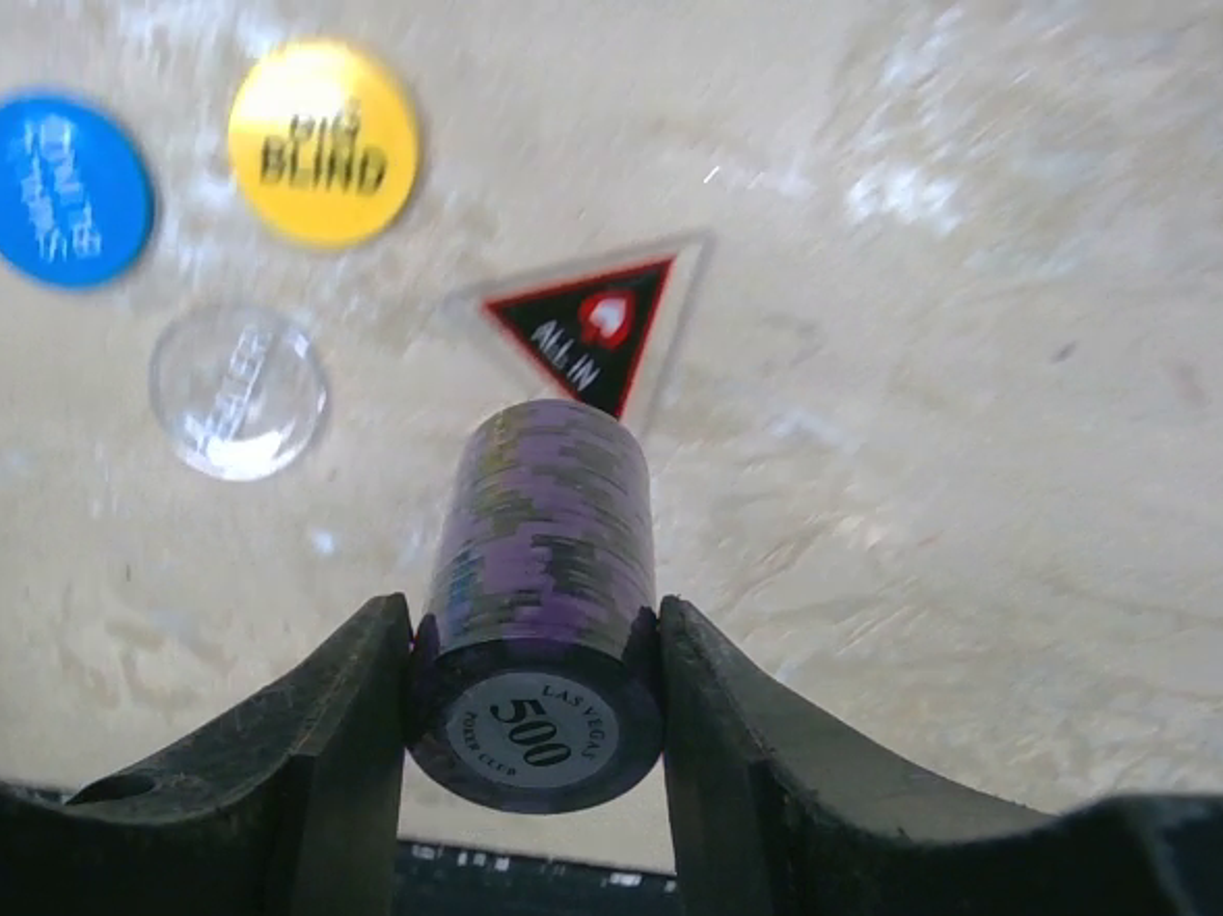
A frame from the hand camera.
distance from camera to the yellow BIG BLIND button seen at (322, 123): 23.1 centimetres.
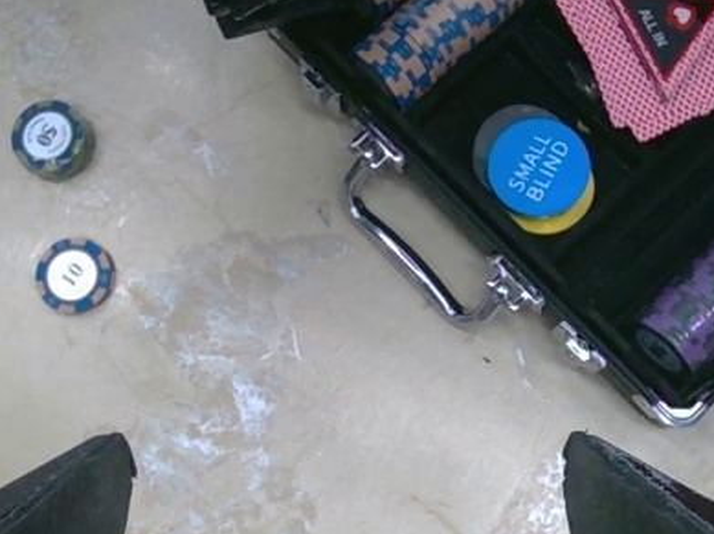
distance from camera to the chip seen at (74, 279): 41.5 centimetres.
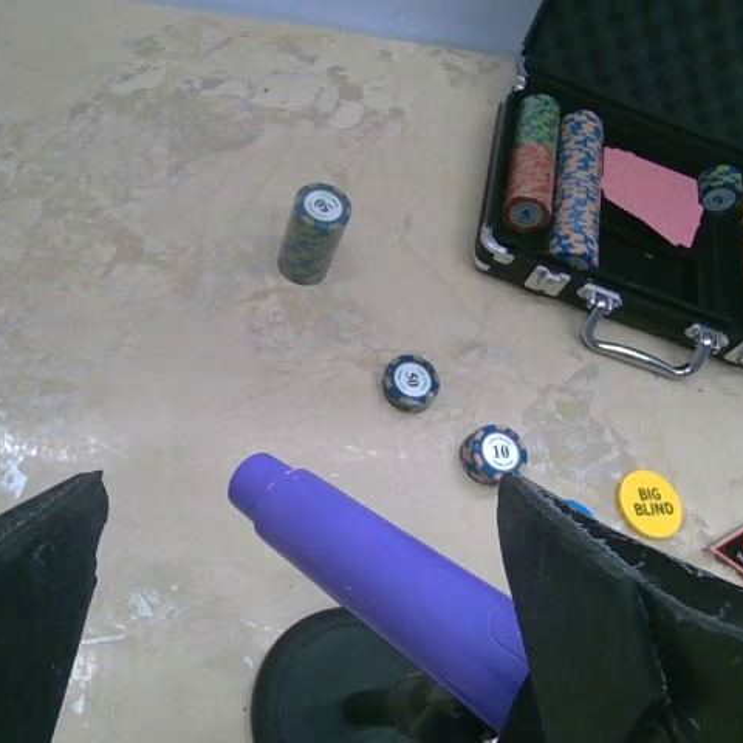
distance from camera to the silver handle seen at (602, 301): 51.6 centimetres.
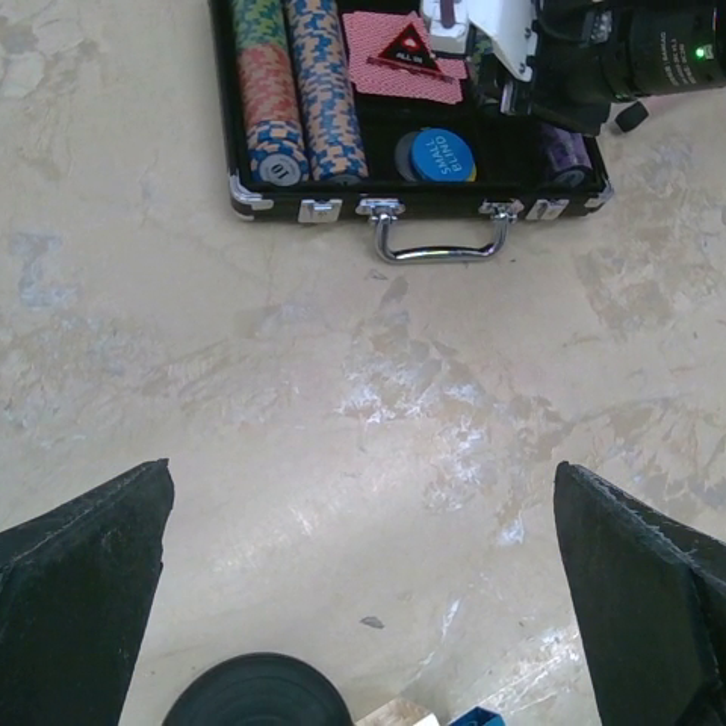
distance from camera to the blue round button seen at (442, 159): 49.9 centimetres.
